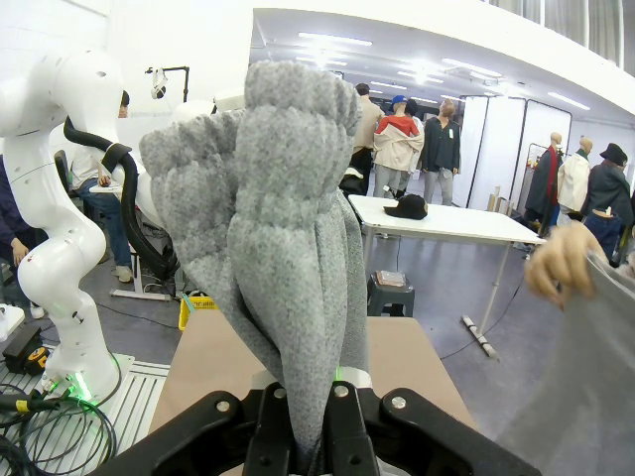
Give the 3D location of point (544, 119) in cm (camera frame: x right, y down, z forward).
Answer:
(345.8, -199.3, 449.5)

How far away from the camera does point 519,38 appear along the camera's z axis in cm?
342.7

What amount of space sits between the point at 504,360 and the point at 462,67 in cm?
470.5

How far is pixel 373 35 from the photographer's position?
13.670ft

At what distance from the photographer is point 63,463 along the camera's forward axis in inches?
19.79

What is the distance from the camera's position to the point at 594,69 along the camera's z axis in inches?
136.75

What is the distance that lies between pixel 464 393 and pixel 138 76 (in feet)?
13.694

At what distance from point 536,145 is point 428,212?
11.561ft

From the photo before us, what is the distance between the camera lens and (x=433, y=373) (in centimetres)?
73.1

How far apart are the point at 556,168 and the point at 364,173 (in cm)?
228.1

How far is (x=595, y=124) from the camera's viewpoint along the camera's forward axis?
4.898m

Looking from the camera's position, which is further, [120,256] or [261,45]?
[261,45]

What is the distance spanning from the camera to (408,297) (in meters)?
2.127

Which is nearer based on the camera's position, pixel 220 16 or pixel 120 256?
pixel 120 256

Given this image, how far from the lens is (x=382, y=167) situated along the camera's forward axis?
155.14 inches

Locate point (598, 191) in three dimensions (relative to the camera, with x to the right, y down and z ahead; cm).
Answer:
(263.2, -54.4, 261.7)
